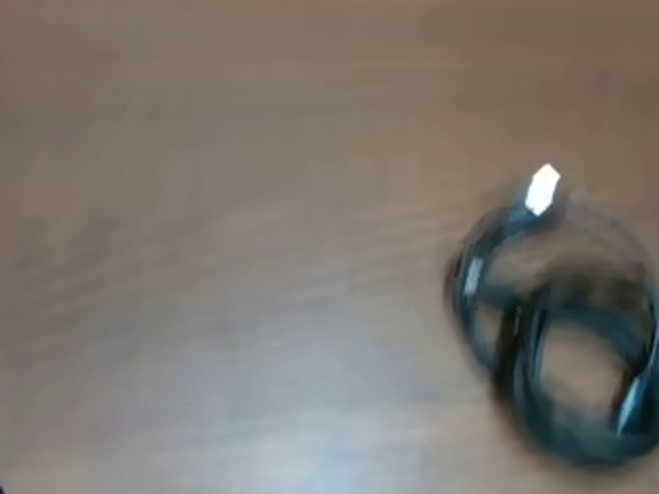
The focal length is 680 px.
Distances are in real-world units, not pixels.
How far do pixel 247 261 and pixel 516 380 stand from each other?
0.523 feet

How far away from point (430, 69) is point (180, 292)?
9.14 inches

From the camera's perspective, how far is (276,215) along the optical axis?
38.8 centimetres

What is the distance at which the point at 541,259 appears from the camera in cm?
40.9

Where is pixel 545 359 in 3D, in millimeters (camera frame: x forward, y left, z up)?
(377, -122, -64)

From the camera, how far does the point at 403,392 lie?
0.352m

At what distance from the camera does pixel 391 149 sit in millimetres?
426

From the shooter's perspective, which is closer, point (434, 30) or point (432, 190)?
point (432, 190)

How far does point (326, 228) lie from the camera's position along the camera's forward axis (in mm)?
391

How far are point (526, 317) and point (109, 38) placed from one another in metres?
0.299

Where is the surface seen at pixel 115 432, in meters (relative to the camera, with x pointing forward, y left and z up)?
(0.316, 0.100, -0.087)

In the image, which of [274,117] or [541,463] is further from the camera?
[274,117]

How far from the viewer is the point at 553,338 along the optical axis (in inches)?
15.12

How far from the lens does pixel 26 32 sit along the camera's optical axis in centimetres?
41.5

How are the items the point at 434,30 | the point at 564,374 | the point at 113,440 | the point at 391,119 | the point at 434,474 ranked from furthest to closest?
1. the point at 434,30
2. the point at 391,119
3. the point at 564,374
4. the point at 434,474
5. the point at 113,440

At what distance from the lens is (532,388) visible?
354mm

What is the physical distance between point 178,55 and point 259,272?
15.5 centimetres

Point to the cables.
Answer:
[591,438]
